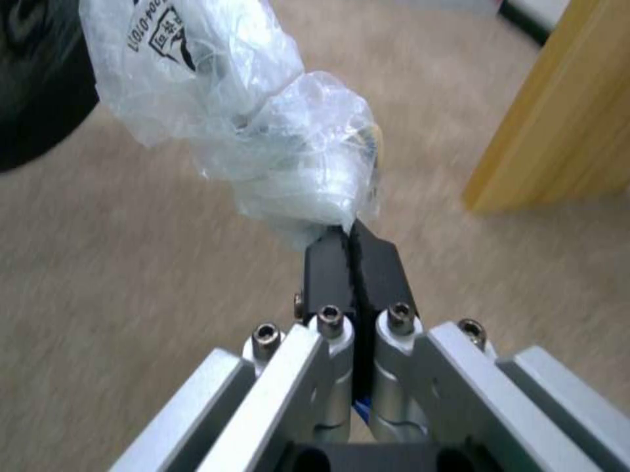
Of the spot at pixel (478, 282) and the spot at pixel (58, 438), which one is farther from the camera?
the spot at pixel (478, 282)
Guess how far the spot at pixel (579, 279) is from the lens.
33.3 centimeters
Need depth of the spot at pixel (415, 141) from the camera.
40.2 centimeters
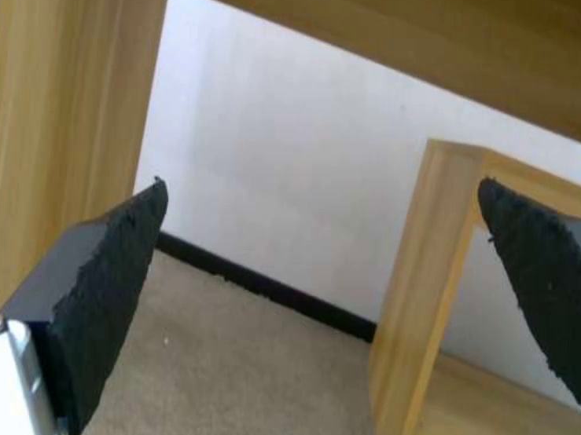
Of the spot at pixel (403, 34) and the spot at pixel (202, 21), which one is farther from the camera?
the spot at pixel (202, 21)
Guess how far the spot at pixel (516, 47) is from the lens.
74.6 centimeters
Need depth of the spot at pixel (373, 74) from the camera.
105.6 centimeters
